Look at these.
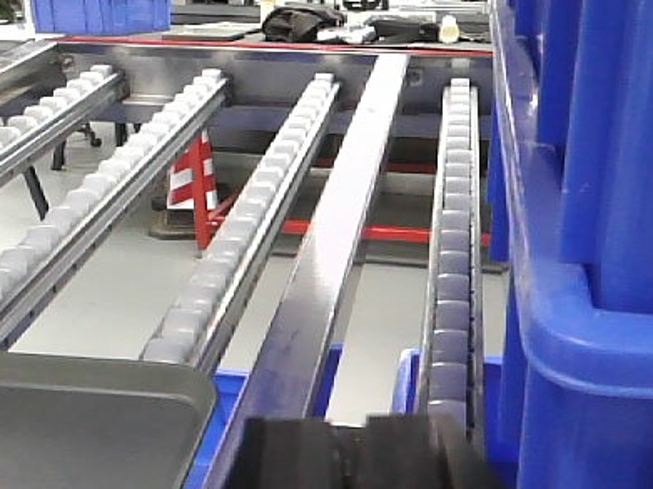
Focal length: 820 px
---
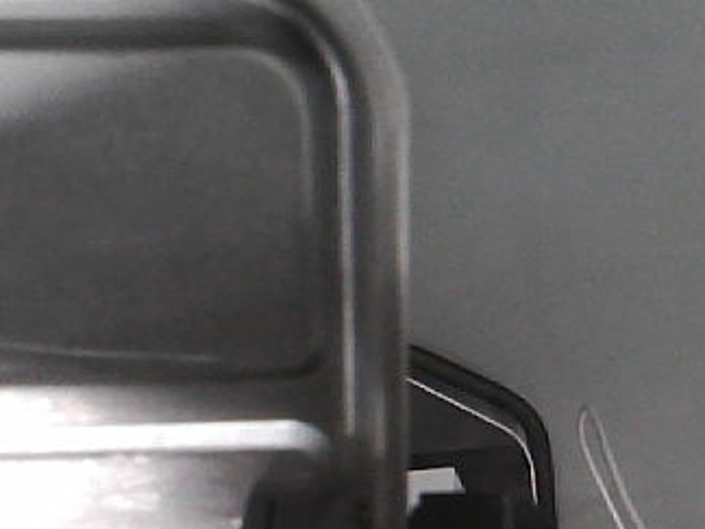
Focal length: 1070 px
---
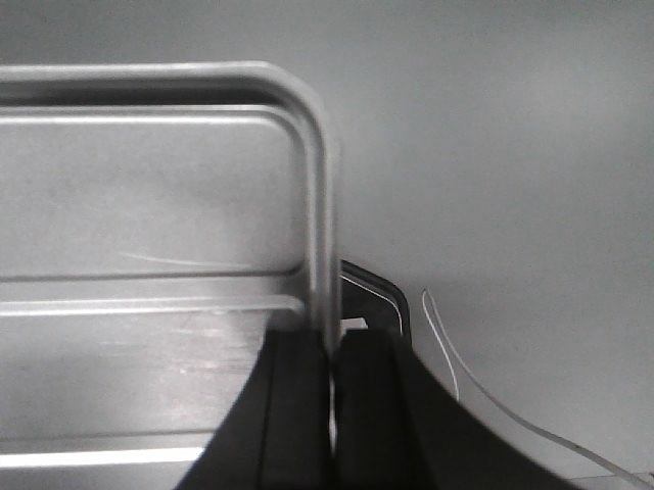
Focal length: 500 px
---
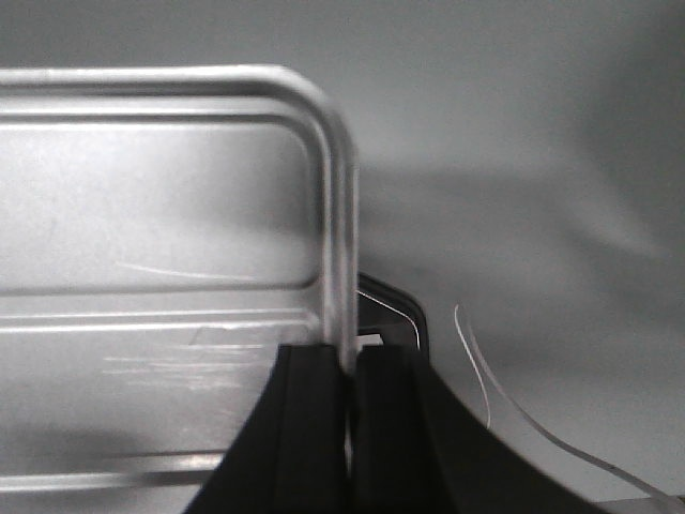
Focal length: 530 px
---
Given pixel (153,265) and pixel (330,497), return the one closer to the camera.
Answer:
Pixel (330,497)
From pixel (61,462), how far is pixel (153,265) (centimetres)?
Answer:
6.2 centimeters
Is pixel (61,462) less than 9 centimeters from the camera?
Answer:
No
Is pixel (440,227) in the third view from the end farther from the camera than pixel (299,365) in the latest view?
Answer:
Yes
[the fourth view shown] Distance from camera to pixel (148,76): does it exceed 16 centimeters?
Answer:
No
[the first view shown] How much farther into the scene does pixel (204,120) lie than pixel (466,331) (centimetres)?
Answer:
51.4 centimeters
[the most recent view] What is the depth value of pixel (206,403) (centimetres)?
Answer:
13.9 centimeters
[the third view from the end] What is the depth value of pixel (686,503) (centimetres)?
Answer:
111.9 centimeters
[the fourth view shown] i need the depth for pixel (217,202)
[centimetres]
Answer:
12.4 centimeters
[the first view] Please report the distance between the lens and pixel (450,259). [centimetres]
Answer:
63.4 centimeters
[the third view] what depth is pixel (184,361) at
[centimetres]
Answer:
13.9 centimeters
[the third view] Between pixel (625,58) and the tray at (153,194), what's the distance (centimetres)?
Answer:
112.0 centimeters
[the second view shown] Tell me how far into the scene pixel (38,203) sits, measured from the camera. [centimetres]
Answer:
13.0 centimeters
